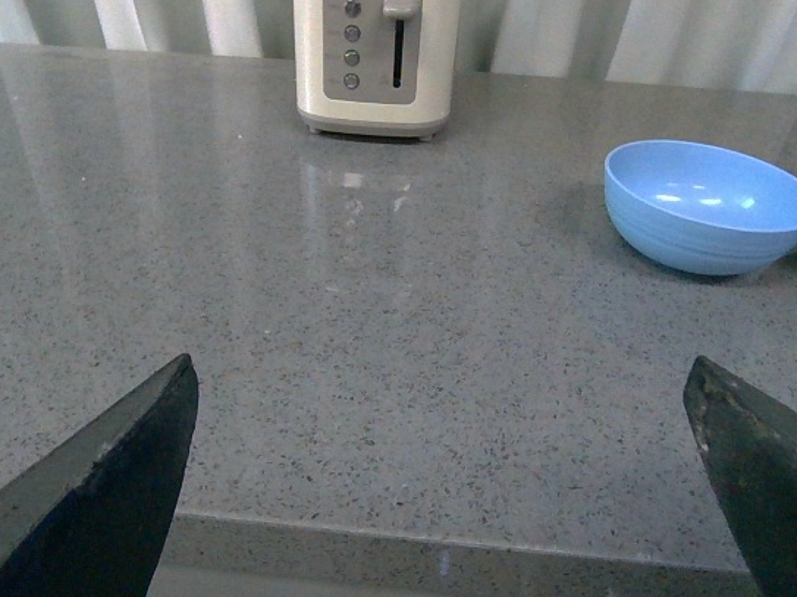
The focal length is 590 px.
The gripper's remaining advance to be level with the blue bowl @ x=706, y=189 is 33.4 cm.
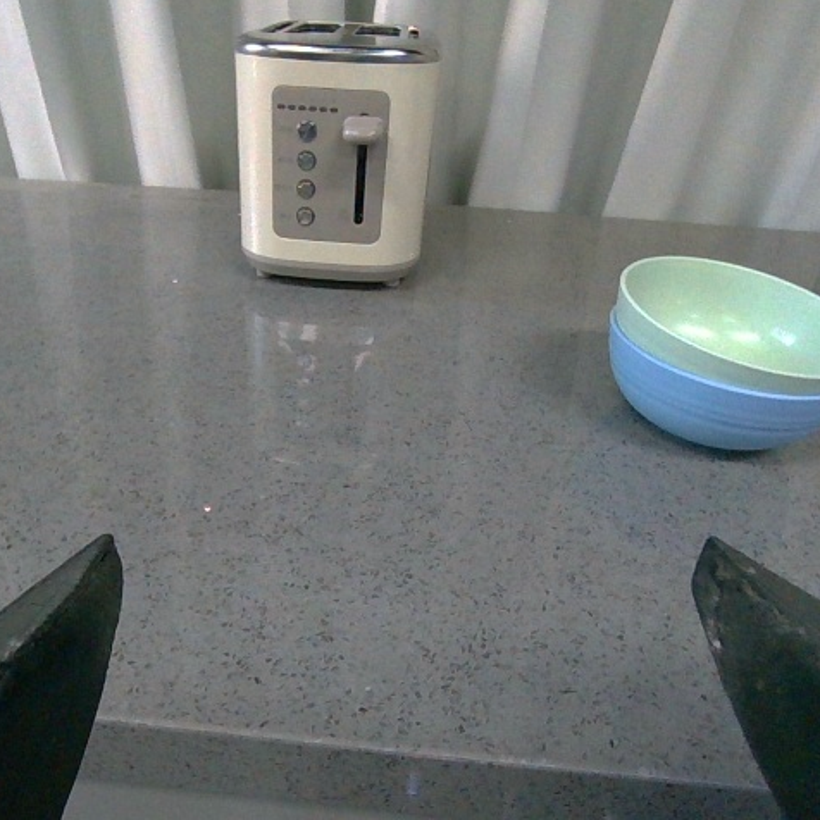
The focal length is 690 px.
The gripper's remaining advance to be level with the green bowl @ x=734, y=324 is 33.2 cm.
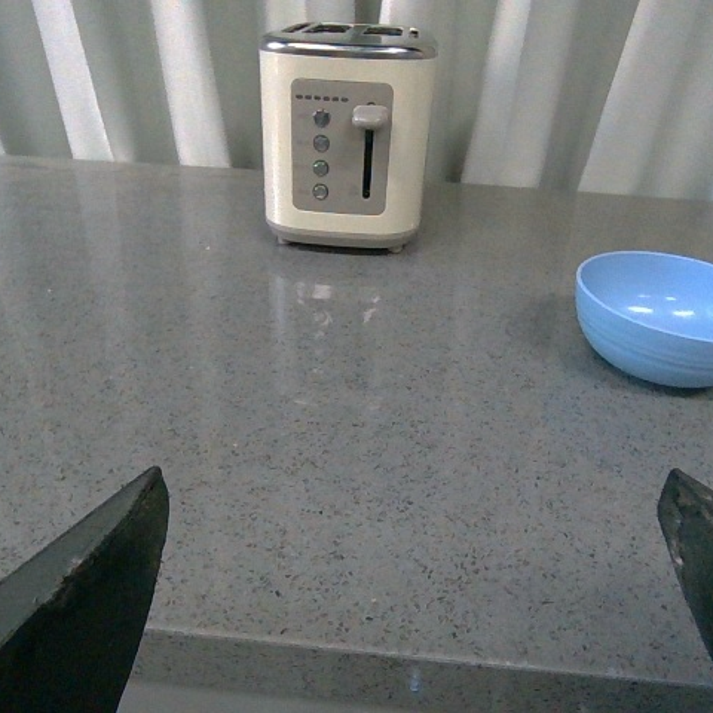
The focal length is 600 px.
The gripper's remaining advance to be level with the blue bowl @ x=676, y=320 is 32.6 cm.
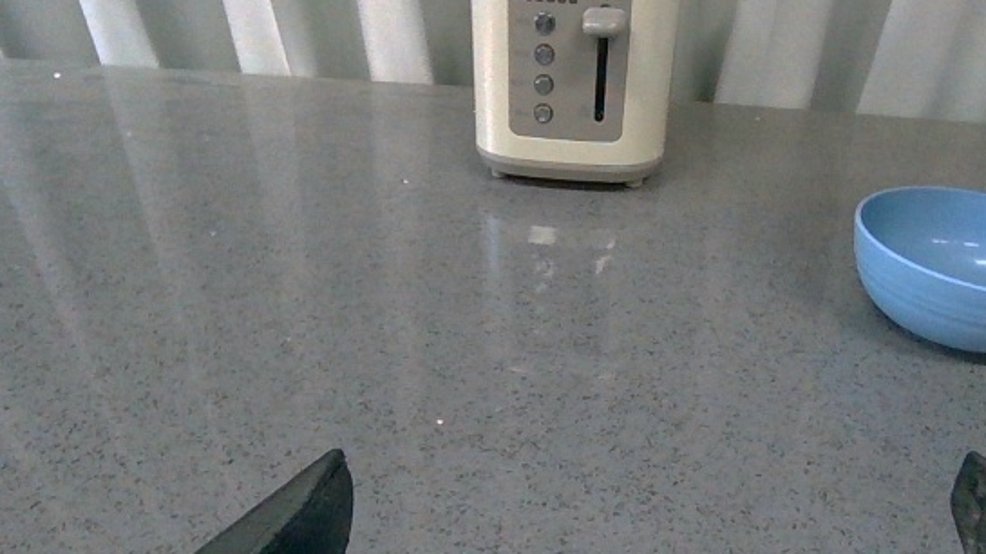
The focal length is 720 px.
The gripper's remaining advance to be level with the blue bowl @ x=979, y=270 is 32.5 cm.
